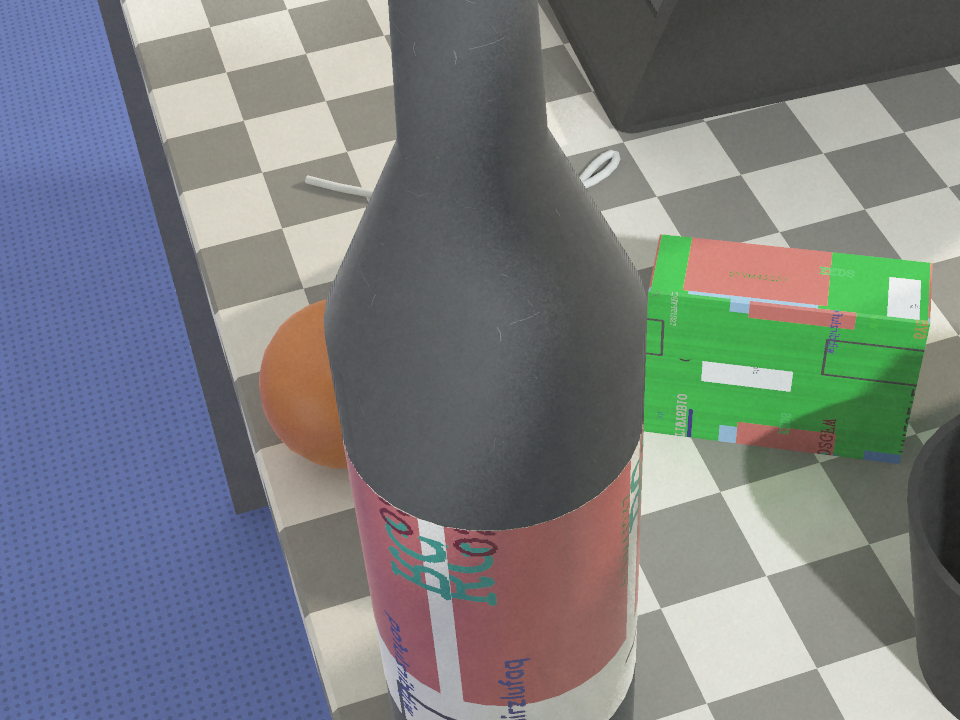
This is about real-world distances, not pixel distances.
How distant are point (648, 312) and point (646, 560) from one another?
0.085 m

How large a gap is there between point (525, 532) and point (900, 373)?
0.690 feet

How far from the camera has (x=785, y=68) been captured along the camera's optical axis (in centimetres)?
67.8

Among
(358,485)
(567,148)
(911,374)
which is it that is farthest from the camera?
(567,148)

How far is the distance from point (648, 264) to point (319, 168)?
0.154 metres

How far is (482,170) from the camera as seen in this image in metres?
0.326

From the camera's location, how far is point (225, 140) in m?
0.719

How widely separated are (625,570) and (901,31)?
34.3 cm

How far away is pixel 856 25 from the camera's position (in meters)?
0.649

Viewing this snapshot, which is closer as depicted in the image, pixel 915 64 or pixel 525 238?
pixel 525 238

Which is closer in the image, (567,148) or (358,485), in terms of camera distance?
(358,485)

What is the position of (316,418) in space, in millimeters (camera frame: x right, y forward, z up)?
(-56, 549, -20)

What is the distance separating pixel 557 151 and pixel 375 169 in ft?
1.197

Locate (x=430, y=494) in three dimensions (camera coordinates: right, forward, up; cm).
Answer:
(-1.1, 37.2, -3.1)

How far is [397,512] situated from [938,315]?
314 mm

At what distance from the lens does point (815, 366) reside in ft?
1.792

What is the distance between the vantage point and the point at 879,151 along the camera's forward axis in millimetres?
690

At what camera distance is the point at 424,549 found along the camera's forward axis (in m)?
0.390

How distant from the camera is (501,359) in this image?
345 millimetres

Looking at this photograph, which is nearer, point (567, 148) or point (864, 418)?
point (864, 418)

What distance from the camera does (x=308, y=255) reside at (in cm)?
66.5

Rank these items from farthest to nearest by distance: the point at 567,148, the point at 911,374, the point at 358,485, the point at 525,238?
the point at 567,148, the point at 911,374, the point at 358,485, the point at 525,238

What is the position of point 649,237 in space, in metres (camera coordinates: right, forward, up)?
(0.070, 0.661, 0.050)
